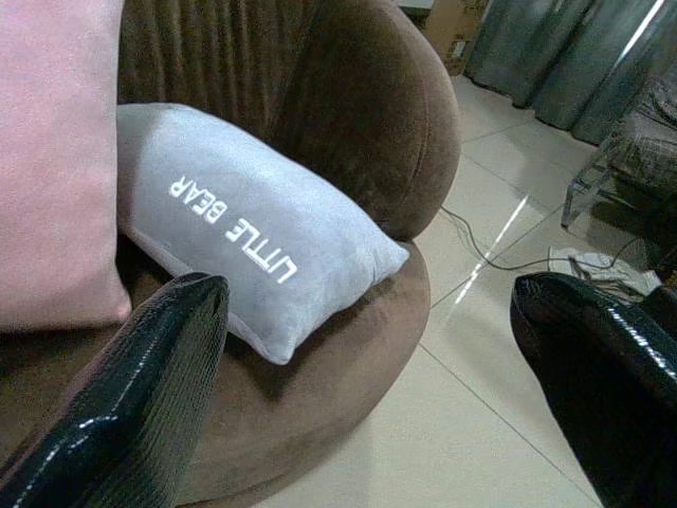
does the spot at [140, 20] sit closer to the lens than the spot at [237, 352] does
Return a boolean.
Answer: false
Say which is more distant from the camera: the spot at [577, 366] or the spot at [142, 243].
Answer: the spot at [142, 243]
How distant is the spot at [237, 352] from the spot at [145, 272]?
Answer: ~14.3 centimeters
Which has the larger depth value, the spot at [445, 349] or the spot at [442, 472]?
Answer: the spot at [445, 349]
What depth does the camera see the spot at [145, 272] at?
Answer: ~49.4 centimeters
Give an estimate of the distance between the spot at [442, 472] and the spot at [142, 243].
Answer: ~72.8 centimeters
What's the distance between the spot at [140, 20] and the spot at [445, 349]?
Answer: ~93.0 centimeters
